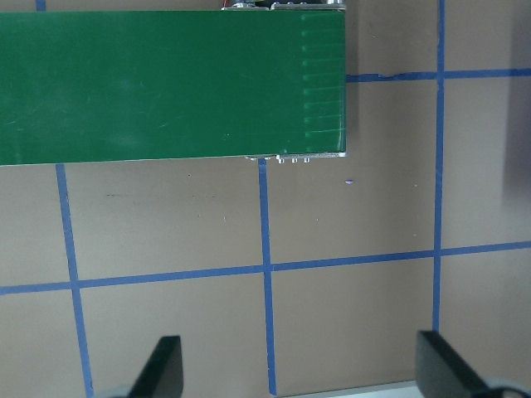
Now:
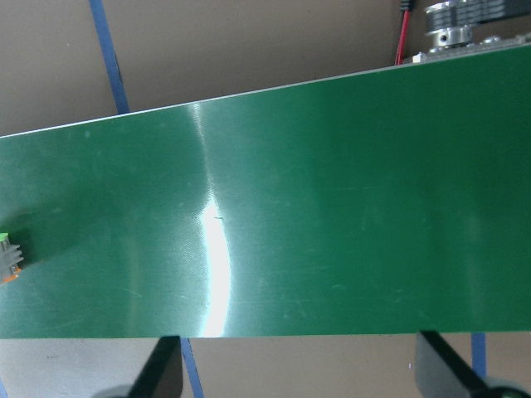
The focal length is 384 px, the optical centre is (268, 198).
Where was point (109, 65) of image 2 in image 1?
out of view
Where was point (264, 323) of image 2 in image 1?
[132, 154]
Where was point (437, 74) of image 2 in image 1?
[232, 18]
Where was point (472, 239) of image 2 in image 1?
[248, 105]
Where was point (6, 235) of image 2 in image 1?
out of view
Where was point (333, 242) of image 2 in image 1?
[178, 103]
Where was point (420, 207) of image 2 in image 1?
[223, 86]
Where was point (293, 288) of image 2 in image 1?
[152, 131]
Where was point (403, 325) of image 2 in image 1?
[214, 154]
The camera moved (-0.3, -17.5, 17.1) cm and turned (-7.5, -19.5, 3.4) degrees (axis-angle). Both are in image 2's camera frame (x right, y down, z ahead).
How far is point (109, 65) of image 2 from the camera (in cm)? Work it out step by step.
Same point in image 1: out of view, so can't triangulate
Estimated depth ≈ 29.1 cm
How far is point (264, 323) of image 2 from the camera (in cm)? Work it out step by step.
Same point in image 1: (132, 154)
Lens distortion: small
Corrected for the turn = (132, 154) rotated by (7.5, 19.5, -3.4) degrees = (263, 110)
Shift in y = 110 - 323 = -213 px
Pixels from centre = 110 - 198 = -88 px
Depth = (focal length × move down - pixels from centre × move ahead) / shift = (384 × (-17.5) - (-88) × 17.1) / (-213) = (-6720 - (-1504.8)) / (-213) = -5215.2 / (-213) = 24.5 cm
